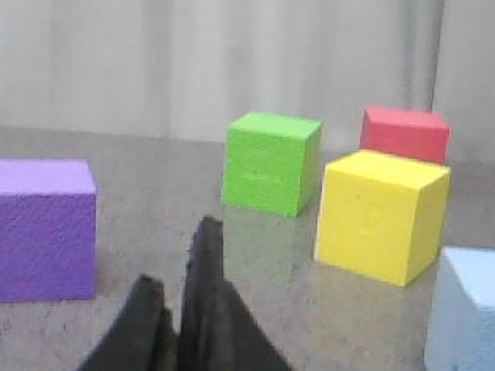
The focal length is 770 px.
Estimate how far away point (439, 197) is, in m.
0.48
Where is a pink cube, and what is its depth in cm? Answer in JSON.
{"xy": [404, 132], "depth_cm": 62.5}
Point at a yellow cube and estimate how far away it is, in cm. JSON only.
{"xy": [384, 202], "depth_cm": 45.9}
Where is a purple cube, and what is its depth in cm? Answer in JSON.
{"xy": [38, 203], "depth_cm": 39.7}
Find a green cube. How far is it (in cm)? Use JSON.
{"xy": [272, 151], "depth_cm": 56.8}
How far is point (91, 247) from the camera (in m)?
0.41
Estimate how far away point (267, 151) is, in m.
0.57
